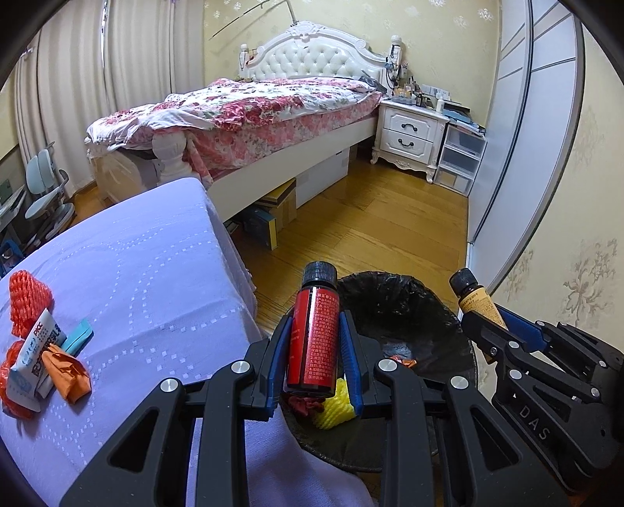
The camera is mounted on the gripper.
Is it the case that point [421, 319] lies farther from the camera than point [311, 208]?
No.
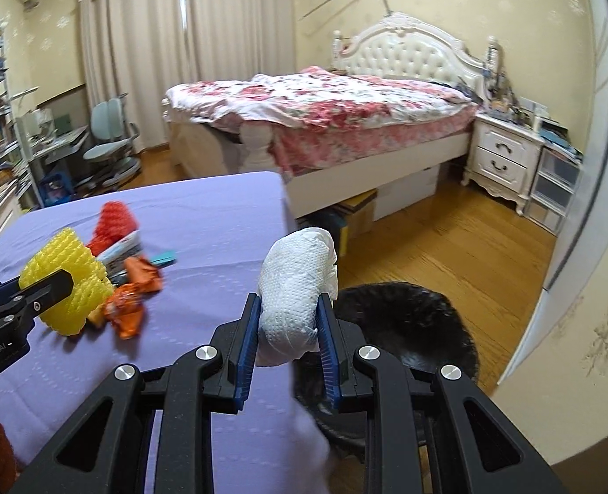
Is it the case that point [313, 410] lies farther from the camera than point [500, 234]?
No.
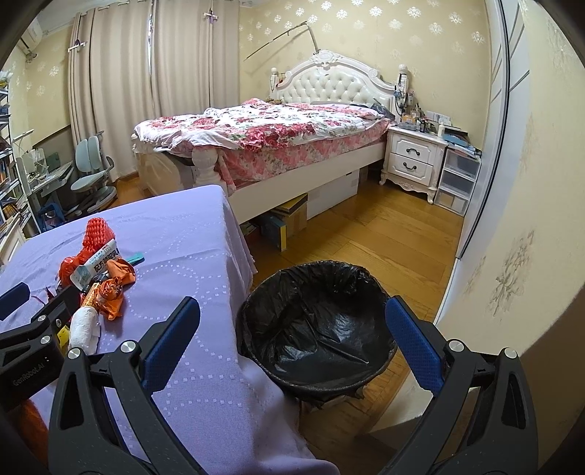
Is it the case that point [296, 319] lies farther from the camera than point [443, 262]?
No.
